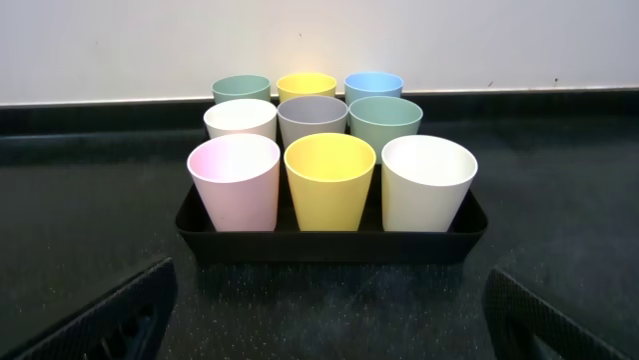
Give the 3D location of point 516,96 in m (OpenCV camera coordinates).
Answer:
(0.311, -0.128, 0.489)

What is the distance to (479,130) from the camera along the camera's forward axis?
48.7 centimetres

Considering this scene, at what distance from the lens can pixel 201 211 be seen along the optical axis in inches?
12.52

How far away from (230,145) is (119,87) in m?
0.294

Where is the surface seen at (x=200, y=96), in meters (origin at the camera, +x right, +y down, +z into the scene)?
(-0.166, -0.125, 0.479)

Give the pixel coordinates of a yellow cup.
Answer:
(331, 179)

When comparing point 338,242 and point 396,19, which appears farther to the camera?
point 396,19

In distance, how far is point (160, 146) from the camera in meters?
0.459

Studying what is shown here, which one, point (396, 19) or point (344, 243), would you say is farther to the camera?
point (396, 19)

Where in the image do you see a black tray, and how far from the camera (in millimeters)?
(329, 245), 275 millimeters

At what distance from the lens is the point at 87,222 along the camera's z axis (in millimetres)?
336

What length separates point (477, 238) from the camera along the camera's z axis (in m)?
0.260

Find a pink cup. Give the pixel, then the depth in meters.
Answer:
(235, 182), 0.238 meters

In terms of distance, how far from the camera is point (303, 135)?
0.324 meters

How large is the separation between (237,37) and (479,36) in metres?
0.336

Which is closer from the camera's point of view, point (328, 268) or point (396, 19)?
point (328, 268)

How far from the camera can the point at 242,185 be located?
0.793 ft

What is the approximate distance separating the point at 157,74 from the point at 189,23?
0.088 m

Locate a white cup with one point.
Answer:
(427, 180)

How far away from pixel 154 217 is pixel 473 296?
311 millimetres

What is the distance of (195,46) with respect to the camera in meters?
0.438
